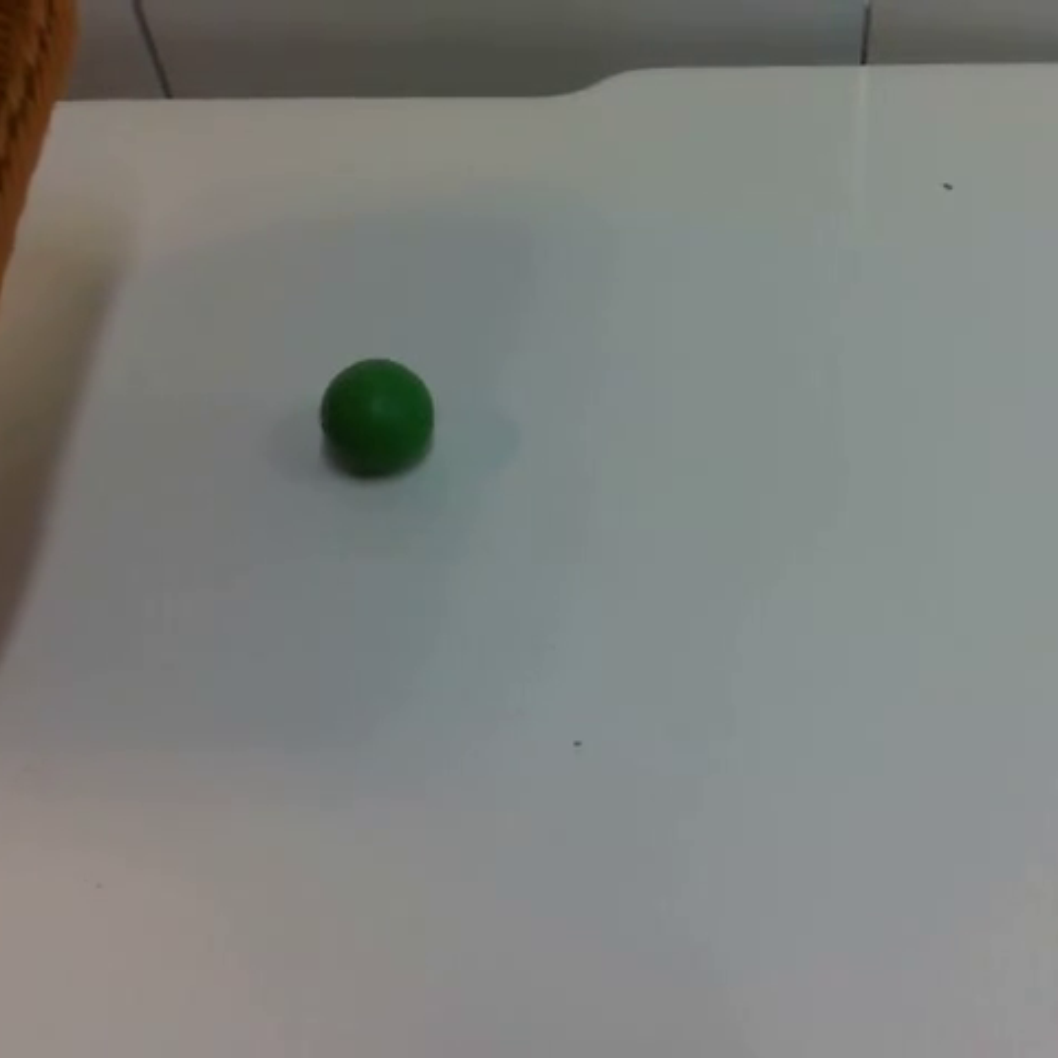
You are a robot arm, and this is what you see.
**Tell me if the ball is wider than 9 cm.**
No.

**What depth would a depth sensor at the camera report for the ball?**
52.0 cm.

